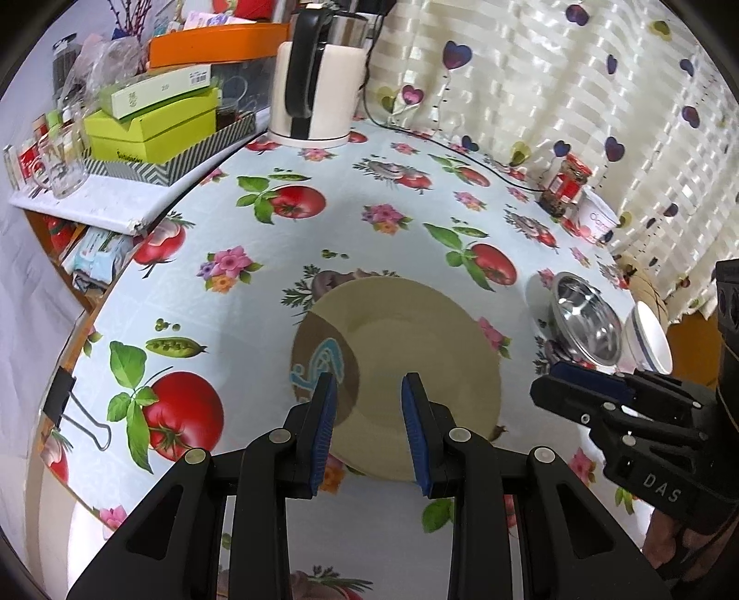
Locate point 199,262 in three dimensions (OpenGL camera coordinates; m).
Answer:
(-0.156, 0.044, -0.230)

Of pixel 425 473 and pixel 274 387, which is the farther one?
pixel 274 387

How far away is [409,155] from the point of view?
17.83 inches

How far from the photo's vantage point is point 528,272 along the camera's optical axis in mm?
330

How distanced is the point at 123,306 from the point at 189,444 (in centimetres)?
14.2

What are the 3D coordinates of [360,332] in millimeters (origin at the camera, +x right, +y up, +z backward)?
(-5, -15, -199)

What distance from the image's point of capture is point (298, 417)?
0.091m

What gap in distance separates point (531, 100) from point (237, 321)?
676 mm

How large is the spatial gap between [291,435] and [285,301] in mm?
164

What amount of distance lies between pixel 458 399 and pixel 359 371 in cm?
7.5

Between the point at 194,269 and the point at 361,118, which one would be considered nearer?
the point at 194,269

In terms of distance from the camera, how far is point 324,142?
392 millimetres

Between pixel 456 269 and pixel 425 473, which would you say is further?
pixel 456 269

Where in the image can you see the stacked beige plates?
(407,369)

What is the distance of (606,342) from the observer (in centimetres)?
25.8

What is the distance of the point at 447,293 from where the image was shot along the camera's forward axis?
271mm

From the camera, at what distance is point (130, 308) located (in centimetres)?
18.8

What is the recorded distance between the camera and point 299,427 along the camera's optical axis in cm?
8.5
